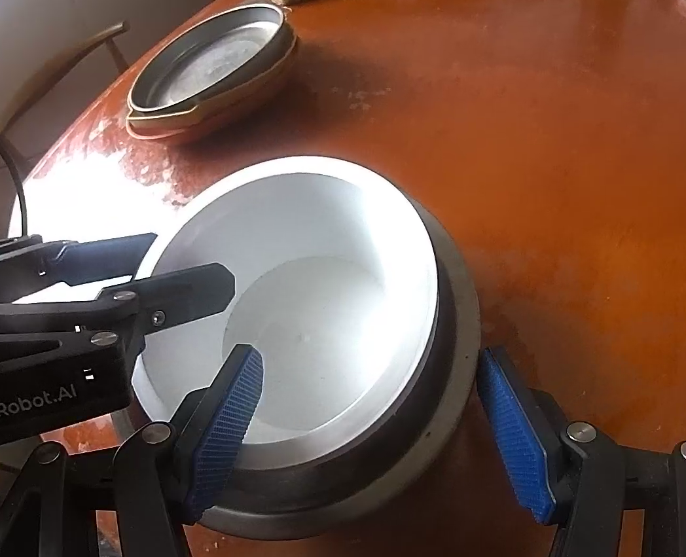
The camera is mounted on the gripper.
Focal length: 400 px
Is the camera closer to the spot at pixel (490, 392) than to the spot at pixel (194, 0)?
Yes.
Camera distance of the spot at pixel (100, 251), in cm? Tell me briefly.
About 15.8 cm from the camera.
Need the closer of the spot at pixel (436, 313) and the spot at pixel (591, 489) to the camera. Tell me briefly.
the spot at pixel (591, 489)
